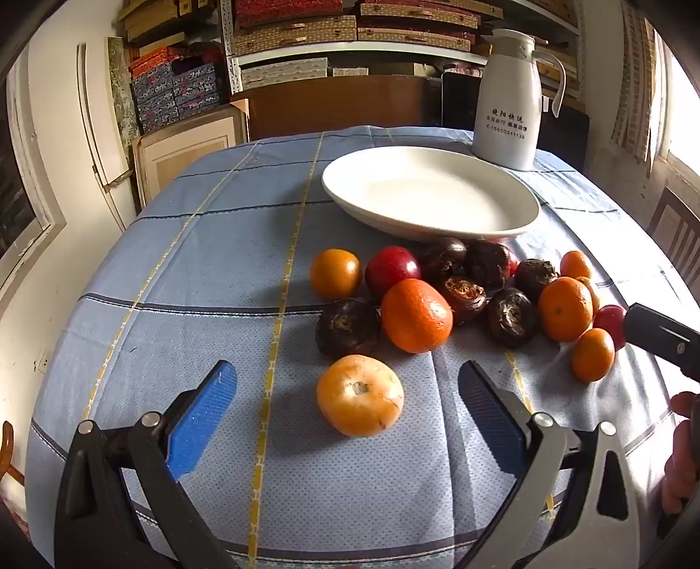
[request] What depth would a depth sensor at the camera report for pixel (167, 249)?
[reply] I'd estimate 26.5 centimeters.
[request] Can you tell how far pixel (471, 148) is from the camera?
[reply] I'd say 47.8 centimeters.
[request] In this photo, does pixel (493, 451) lie less than 5 centimeters from the point the shot was taken from?
[reply] no
